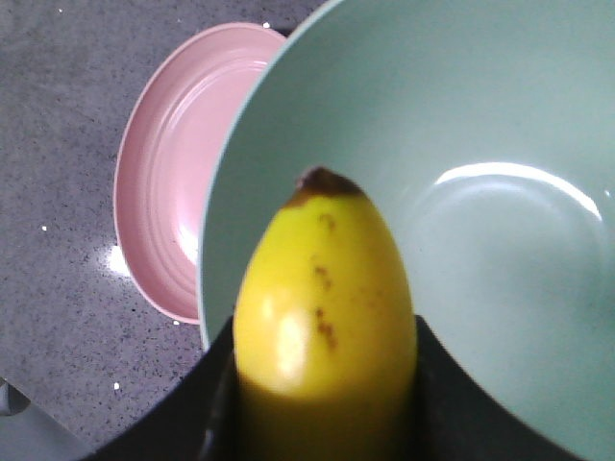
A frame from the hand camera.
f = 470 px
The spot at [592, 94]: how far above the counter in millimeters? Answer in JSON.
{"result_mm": 40}
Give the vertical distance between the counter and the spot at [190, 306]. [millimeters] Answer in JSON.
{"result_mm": 17}
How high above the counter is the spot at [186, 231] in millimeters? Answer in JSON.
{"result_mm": 0}
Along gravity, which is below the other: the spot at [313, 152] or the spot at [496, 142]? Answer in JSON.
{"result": "spot at [496, 142]"}
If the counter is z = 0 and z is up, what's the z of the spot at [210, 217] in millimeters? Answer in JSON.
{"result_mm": 93}
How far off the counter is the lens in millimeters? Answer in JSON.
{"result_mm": 235}
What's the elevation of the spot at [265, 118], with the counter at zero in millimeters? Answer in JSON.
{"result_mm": 88}
